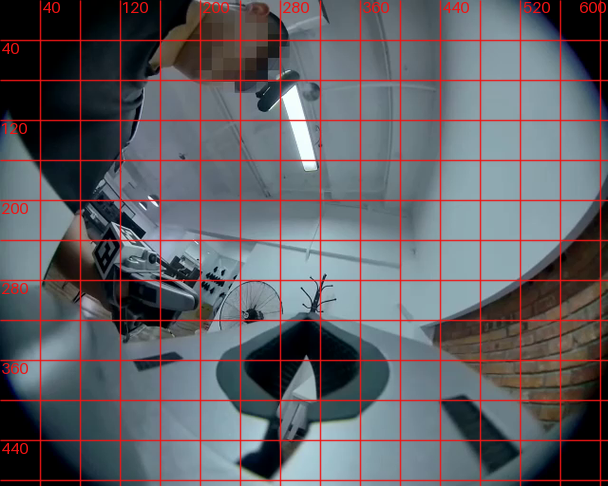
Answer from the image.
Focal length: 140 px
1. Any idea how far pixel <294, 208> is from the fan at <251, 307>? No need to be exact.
around 1.9 meters
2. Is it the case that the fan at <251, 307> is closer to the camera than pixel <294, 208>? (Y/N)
Y
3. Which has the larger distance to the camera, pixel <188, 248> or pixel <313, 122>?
pixel <188, 248>
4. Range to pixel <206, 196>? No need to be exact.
around 4.3 meters
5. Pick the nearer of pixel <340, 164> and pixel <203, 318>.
pixel <340, 164>
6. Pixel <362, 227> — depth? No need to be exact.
around 2.0 meters
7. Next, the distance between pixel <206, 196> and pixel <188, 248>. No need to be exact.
around 2.0 meters
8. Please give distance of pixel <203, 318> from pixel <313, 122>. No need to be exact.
around 5.7 meters
